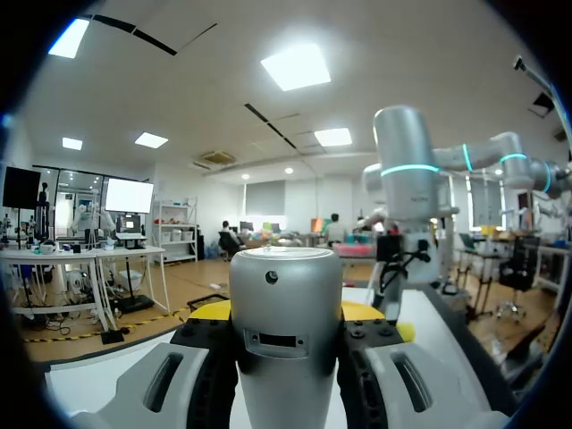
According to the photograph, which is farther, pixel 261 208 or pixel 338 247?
pixel 261 208

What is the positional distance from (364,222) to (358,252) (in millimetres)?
285

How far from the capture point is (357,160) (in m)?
4.015

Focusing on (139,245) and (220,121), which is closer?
(139,245)

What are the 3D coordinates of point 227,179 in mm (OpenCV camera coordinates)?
(-1918, -1285, 5457)

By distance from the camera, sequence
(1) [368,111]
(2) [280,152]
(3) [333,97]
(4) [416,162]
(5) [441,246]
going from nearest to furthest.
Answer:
(4) [416,162] → (5) [441,246] → (3) [333,97] → (1) [368,111] → (2) [280,152]

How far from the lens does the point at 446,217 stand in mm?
1583

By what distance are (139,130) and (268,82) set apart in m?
2.450

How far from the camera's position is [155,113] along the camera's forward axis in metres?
1.968

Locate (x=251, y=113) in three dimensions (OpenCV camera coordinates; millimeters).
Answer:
(-578, -1599, 2455)

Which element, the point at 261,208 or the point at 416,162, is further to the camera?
the point at 261,208

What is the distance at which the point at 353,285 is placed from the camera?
0.718m

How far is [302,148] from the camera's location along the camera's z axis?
385.3 centimetres

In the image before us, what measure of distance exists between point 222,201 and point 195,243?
1.690 metres

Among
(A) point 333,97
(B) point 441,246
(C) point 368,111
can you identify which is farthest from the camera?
(C) point 368,111

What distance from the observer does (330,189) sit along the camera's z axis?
515.8 cm

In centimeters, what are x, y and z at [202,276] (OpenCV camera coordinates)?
(-170.1, 106.9, 327.8)

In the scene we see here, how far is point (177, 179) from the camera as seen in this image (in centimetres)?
442.8

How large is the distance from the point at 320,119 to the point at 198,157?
3050mm

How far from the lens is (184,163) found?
4.267m

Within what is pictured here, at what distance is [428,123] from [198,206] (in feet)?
18.970

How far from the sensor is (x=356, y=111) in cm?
230.6

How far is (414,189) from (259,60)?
2043mm
